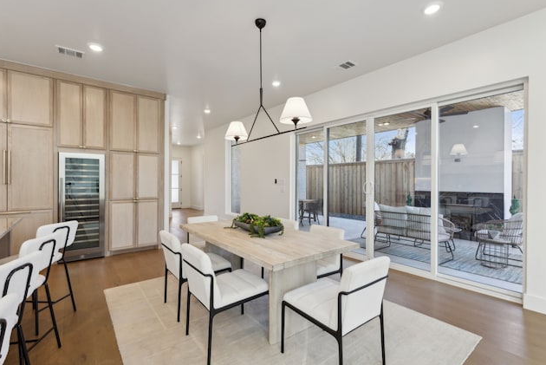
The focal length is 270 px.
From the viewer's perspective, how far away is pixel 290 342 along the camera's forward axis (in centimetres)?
205

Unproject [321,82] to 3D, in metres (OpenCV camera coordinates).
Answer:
(0.76, -1.57, 4.23)

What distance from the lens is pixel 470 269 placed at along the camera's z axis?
3.20 metres

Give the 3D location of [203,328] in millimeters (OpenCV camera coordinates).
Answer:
(-581, 1212, 2239)

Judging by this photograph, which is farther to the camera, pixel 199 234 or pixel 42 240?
pixel 199 234

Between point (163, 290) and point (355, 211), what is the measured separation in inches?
116

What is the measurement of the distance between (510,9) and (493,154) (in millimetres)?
1379

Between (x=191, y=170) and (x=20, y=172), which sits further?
(x=191, y=170)

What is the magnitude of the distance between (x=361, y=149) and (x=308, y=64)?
1493 millimetres

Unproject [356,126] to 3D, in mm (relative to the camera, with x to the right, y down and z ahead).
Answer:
(1310, -883, 4219)

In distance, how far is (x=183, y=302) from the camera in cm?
273

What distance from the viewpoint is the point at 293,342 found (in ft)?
6.72

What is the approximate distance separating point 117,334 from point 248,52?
3.16 meters

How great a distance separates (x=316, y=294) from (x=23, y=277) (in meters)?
1.70

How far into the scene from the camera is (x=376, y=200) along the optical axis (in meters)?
3.98

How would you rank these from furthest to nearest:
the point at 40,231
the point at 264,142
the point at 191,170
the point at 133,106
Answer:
the point at 191,170
the point at 264,142
the point at 133,106
the point at 40,231

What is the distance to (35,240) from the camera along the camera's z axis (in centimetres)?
182

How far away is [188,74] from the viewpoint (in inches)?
156

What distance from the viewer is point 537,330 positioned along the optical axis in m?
2.22

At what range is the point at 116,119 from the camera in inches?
171

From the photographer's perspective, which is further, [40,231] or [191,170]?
[191,170]

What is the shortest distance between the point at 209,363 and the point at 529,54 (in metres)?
3.80

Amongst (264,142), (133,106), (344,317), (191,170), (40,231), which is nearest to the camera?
(344,317)
